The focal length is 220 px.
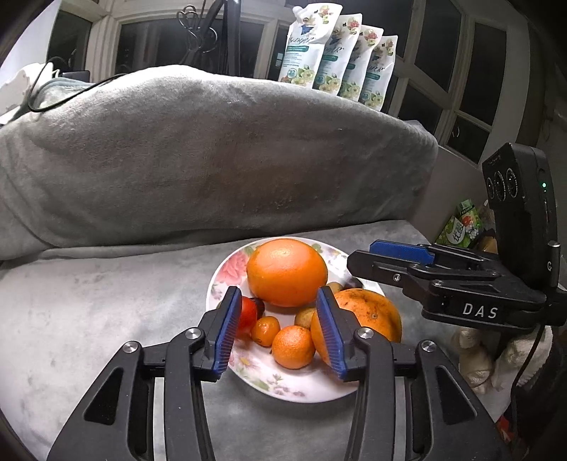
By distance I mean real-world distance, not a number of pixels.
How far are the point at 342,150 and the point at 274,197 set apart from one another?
11.0cm

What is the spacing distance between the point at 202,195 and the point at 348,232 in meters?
0.23

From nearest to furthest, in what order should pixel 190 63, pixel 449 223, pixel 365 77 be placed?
pixel 190 63, pixel 365 77, pixel 449 223

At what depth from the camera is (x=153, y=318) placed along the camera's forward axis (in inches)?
6.80

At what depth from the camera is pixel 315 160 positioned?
0.26 meters

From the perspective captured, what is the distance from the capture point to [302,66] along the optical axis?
32.4cm

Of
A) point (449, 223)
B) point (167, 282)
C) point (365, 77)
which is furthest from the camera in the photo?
point (449, 223)

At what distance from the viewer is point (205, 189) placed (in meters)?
0.22

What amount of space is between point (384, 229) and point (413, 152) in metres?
0.15

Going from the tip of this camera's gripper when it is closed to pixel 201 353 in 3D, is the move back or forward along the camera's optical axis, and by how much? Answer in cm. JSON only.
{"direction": "back", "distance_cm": 6.1}

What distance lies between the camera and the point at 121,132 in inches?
5.64

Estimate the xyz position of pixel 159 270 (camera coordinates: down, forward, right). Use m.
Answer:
(0.039, 0.217, -0.136)

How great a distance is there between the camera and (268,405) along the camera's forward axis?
13.6cm

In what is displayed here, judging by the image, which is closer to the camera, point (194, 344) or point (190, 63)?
point (194, 344)

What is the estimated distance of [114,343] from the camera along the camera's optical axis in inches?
5.49

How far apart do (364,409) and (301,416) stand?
0.13 metres

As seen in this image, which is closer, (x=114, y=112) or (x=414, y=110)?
(x=114, y=112)

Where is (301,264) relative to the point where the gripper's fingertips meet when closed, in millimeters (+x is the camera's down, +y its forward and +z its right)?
(-11, 53, 19)

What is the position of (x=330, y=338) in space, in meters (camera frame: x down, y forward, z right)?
(0.044, 0.085, 0.022)

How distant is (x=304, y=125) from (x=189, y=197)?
14.8 cm

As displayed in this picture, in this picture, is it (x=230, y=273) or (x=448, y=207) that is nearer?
(x=230, y=273)

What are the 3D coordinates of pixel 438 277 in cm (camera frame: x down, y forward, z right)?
(2.4, 9.7, 8.9)

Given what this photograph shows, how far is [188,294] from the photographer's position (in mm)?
204

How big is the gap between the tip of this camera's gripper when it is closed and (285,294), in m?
0.06

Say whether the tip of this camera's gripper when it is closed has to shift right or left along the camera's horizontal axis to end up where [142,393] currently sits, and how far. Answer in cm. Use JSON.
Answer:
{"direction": "left", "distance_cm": 4.8}

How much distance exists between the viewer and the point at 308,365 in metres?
0.16

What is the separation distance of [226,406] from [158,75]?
298mm
